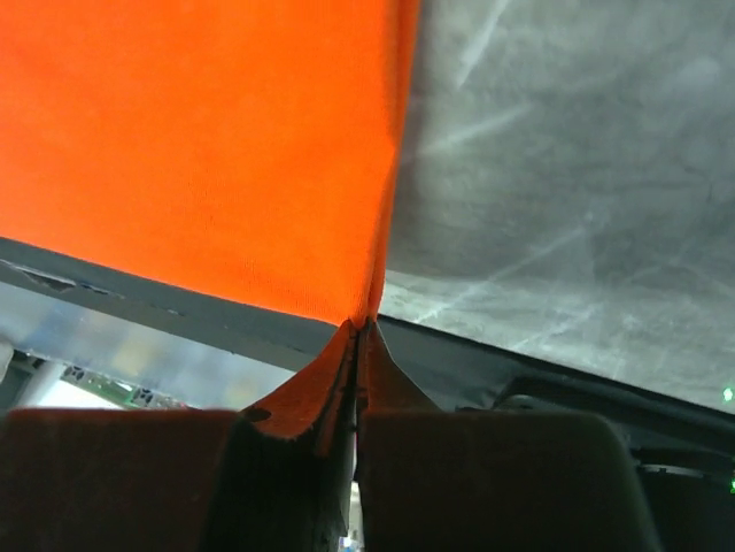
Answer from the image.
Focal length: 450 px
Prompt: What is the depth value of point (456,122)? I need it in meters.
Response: Around 0.099 m.

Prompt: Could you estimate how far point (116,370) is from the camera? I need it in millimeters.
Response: Around 581 mm.

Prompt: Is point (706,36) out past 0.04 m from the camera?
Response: Yes.

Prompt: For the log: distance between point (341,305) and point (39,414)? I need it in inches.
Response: Around 4.3 in.

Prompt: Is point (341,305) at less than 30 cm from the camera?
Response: Yes.

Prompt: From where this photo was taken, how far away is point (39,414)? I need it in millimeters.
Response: Around 35 mm.

